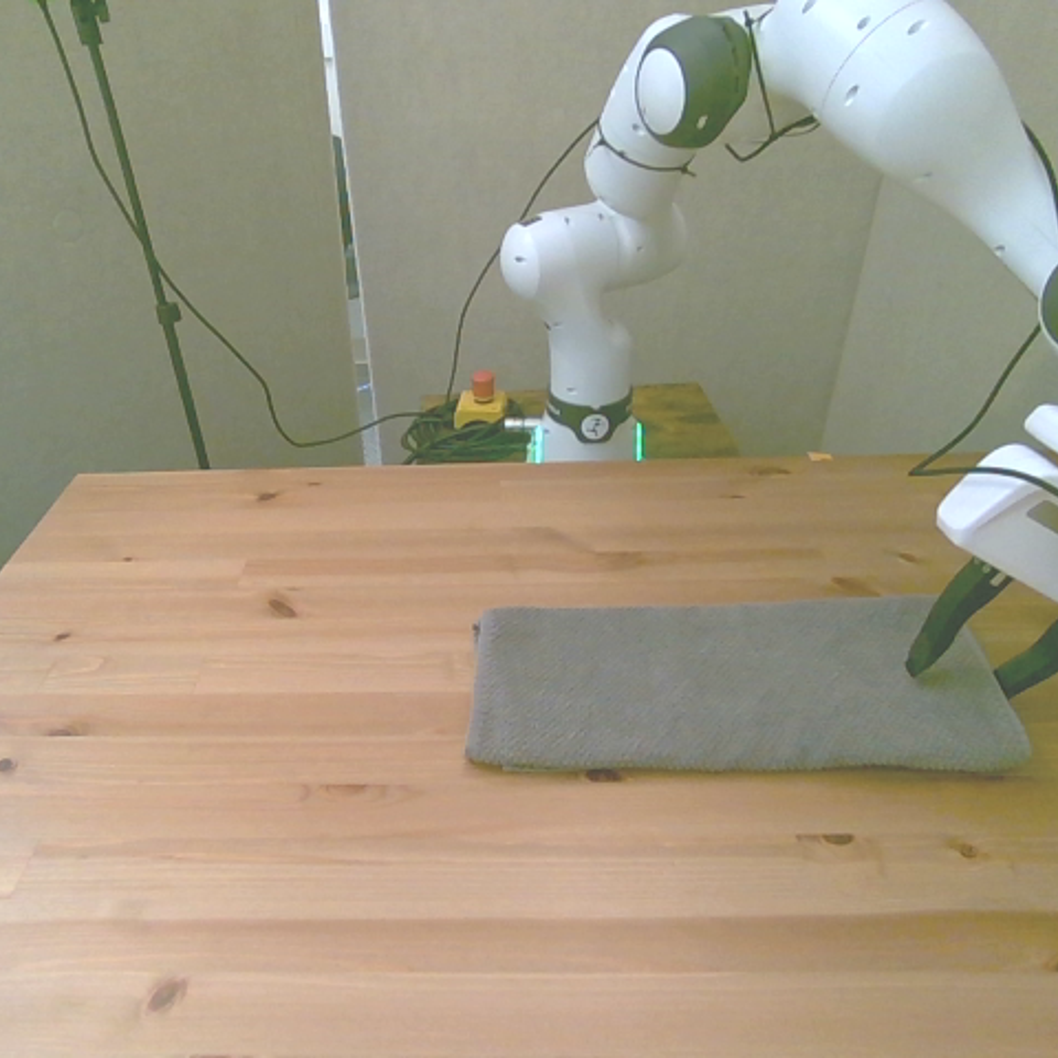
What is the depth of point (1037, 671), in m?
0.614
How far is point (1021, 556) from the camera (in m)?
0.562
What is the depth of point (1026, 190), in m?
0.654
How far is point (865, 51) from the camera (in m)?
0.621
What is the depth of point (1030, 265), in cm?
66.2
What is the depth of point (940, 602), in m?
0.609
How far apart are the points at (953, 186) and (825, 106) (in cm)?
11.6
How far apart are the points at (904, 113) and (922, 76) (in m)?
0.025
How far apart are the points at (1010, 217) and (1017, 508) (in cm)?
26.7
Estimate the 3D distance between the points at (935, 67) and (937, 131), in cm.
4.3
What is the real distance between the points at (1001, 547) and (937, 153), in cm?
30.0
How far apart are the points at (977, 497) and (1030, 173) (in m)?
0.284
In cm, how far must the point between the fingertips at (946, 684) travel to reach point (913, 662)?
4.4
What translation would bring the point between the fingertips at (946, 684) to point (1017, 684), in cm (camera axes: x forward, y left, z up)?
-1.2, -4.5, 0.2
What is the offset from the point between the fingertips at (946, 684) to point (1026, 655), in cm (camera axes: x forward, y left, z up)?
-0.8, -5.4, 2.3
